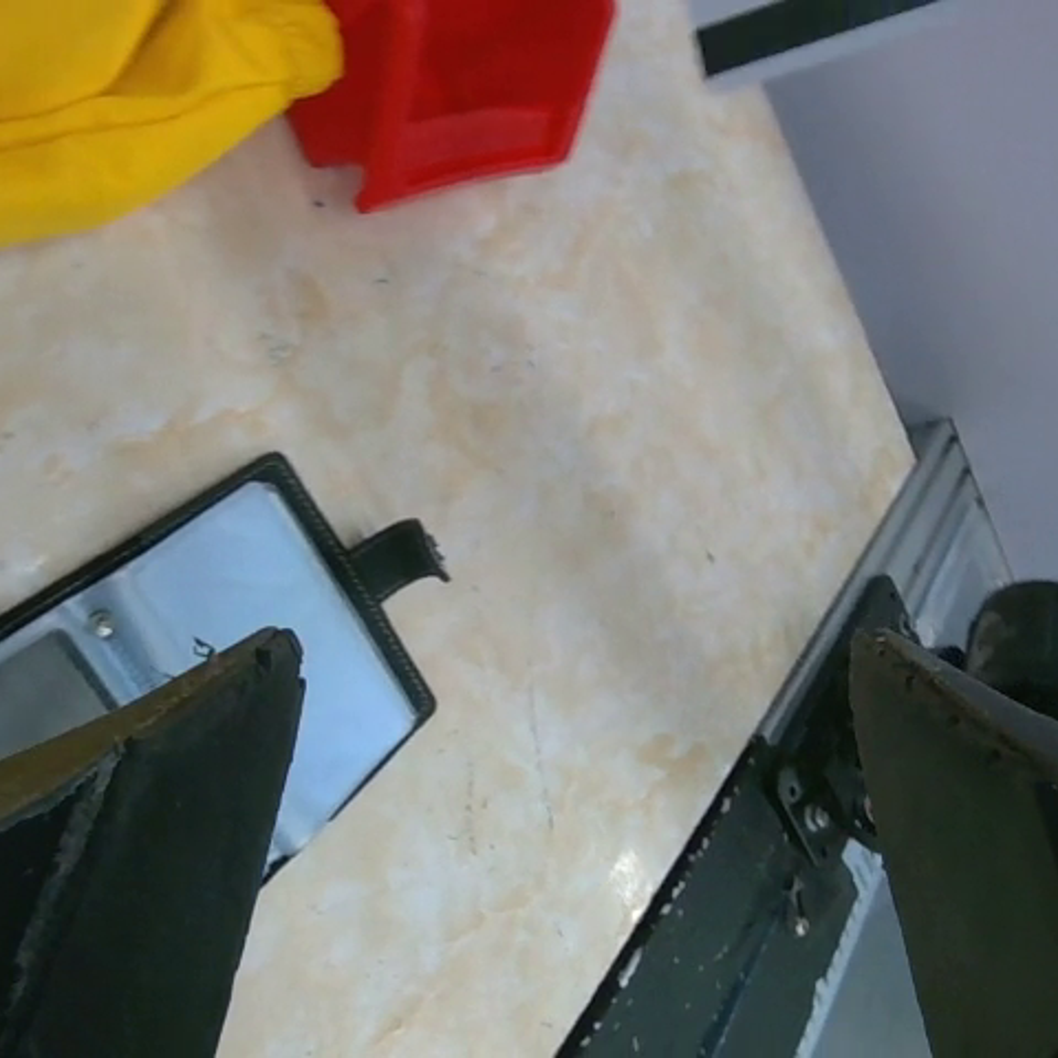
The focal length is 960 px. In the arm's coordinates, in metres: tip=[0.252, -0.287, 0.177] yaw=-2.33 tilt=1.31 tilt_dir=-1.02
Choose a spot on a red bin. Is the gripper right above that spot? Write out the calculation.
Red bin: at (428, 133)
Where the gripper would land: (153, 739)
Offset right in the picture ≈ 0.044 m
Offset up in the picture ≈ 0.203 m
Picture right, in the arm's axes = (cos(yaw), sin(yaw)) = (cos(-2.33), sin(-2.33)) = (-0.688, -0.725)
Picture up, in the arm's axes = (-sin(yaw), cos(yaw)) = (0.725, -0.688)
Move = offset right × picture right + offset up × picture up = 0.044 × (-0.688, -0.725) + 0.203 × (0.725, -0.688) = (0.117, -0.172) m
Target = tip + move = (0.252, -0.287) + (0.117, -0.172) = (0.369, -0.459) m
Distance to move = √(0.117² + (-0.172)²) = 0.208 m
Lined up (within 0.02 m)? 0.208 ≥ 0.02, so no
